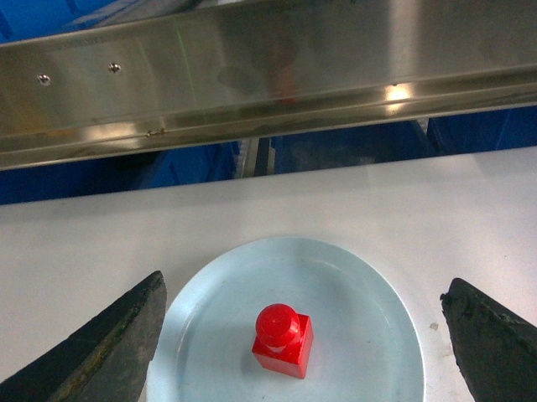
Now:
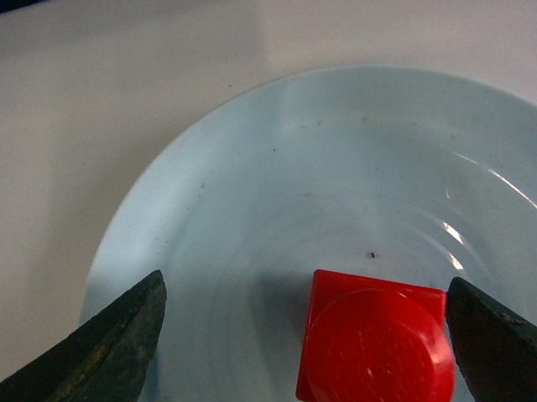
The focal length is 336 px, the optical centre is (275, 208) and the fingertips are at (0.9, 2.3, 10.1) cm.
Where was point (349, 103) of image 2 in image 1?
[295, 251]
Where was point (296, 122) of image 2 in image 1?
[271, 257]
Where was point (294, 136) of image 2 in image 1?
[270, 264]
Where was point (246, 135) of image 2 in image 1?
[247, 260]
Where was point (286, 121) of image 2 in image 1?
[267, 257]
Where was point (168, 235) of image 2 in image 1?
[203, 303]
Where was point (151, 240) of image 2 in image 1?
[195, 304]
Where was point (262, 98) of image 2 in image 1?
[257, 245]
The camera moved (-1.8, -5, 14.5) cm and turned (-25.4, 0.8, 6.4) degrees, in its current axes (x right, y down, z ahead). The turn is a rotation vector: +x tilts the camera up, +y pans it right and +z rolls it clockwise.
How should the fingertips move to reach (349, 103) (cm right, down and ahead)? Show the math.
In image 1: (295, 251)
Lens distortion: small
With the camera's turn undone = (295, 251) rotated by (25.4, -0.8, -6.4) degrees = (287, 96)
Disparity in x = 287 - 349 = -62 px
Pixels from centre = 287 - 275 = 12 px
Depth = (focal length * move right - pixels from centre * move ahead) / disparity = (336 * (-1.8) - 12 * 14.5) / (-62) = (-604.8 - 174) / (-62) = -778.8 / (-62) = 12.6 cm
Right of the camera = (x - centre x) * depth / focal length = (349 - 275) * 12.6 / 336 = 2.8 cm
Down from the camera = (y - centre y) * depth / focal length = (103 - 208) * 12.6 / 336 = -3.9 cm
Offset = (right, down, depth) - fingertips = (2.8, -3.9, 12.6) - (0.9, 2.3, 10.1) = (1.9, -6.2, 2.5) cm
Between the fingers? no
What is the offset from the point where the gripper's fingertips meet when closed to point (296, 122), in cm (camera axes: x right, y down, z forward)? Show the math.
In image 1: (271, 257)
Lens distortion: small
With the camera's turn undone = (271, 257) rotated by (25.4, -0.8, -6.4) degrees = (263, 105)
Disparity in x = 263 - 296 = -33 px
Pixels from centre = 263 - 275 = -12 px
Depth = (focal length * move right - pixels from centre * move ahead) / disparity = (336 * (-1.8) - (-12) * 14.5) / (-33) = (-604.8 - (-174)) / (-33) = -430.8 / (-33) = 13.1 cm
Right of the camera = (x - centre x) * depth / focal length = (296 - 275) * 13.1 / 336 = 0.8 cm
Down from the camera = (y - centre y) * depth / focal length = (122 - 208) * 13.1 / 336 = -3.4 cm
Offset = (right, down, depth) - fingertips = (0.8, -3.4, 13.1) - (0.9, 2.3, 10.1) = (-0.1, -5.7, 3.0) cm
Between the fingers? no
